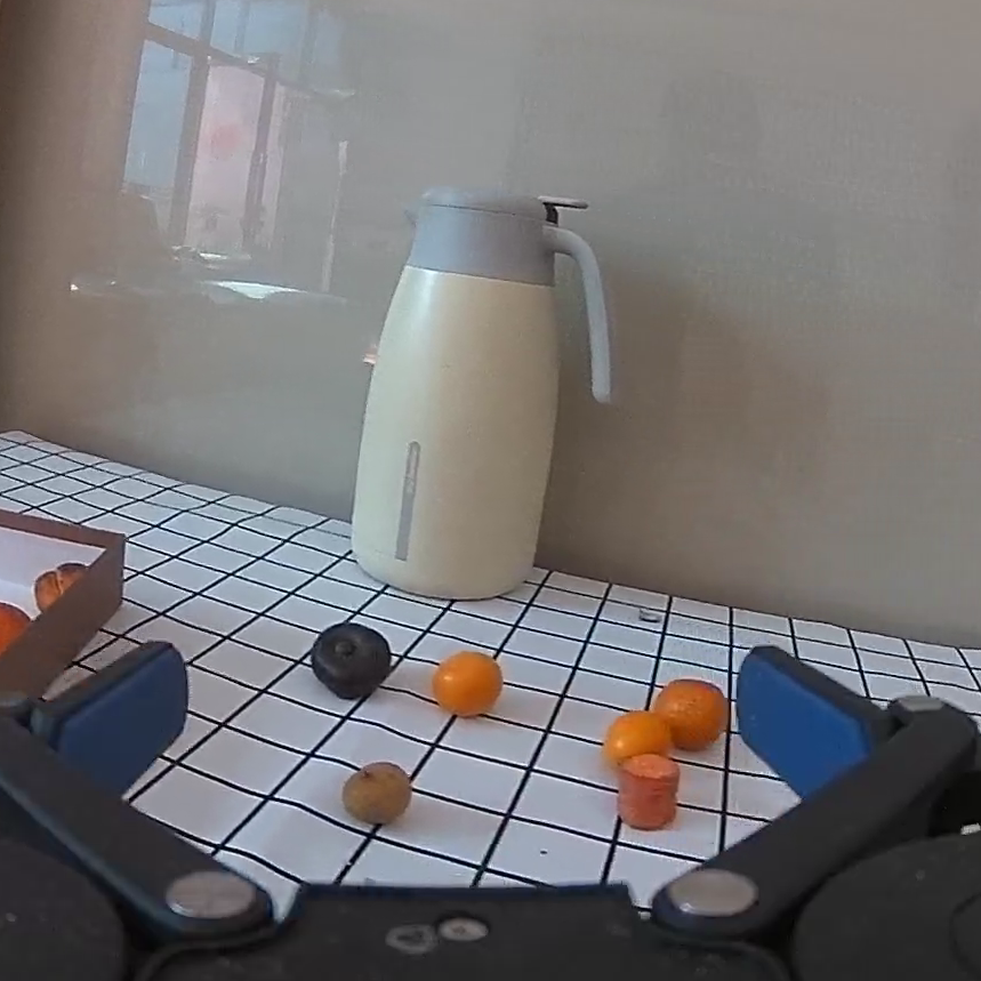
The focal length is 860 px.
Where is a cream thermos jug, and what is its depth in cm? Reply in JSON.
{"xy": [457, 440], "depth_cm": 54.6}
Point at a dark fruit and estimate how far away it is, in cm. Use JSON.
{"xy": [348, 656], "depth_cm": 43.0}
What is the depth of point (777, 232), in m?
0.592
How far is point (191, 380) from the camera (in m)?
0.757
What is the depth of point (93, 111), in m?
0.755
